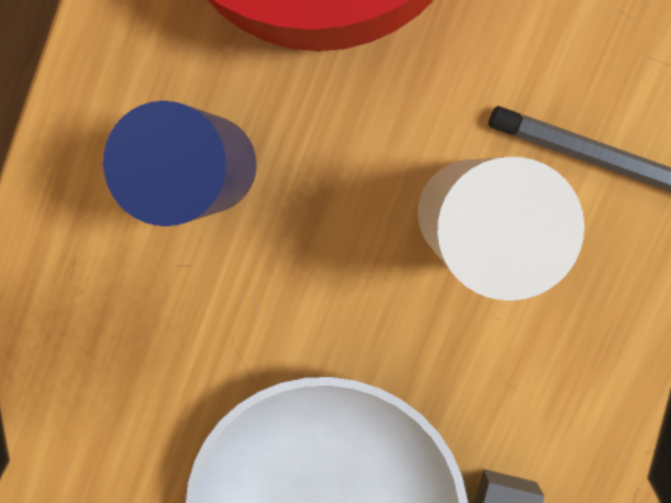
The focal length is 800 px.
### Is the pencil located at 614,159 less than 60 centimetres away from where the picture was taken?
yes

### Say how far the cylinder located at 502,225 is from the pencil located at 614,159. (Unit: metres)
0.090 metres

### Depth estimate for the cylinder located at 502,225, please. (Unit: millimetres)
219 millimetres

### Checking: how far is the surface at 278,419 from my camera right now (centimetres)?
30.1 centimetres

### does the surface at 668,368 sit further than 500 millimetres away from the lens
no

